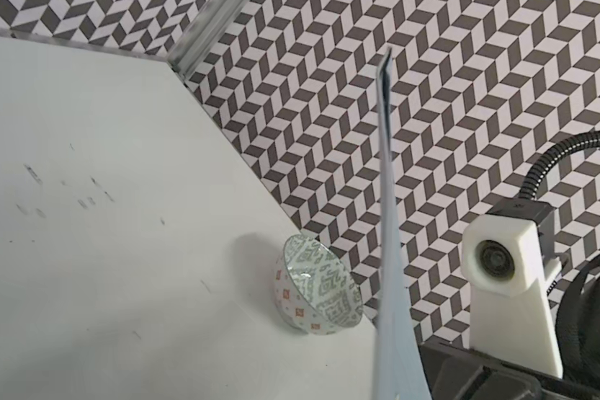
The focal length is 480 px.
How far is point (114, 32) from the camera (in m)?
0.619
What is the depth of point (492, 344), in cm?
25.8
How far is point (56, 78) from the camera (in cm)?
52.2
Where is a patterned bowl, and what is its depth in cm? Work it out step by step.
Location: (318, 298)
Opposite edges: (287, 241), (335, 331)
Size in pixels = √((335 − 287)² + (331 − 241)²) = 102 px
True size ≈ 10.8 cm
Depth = focal length × true size / size in pixels = 480 × 10.8 / 102 = 50.8 cm
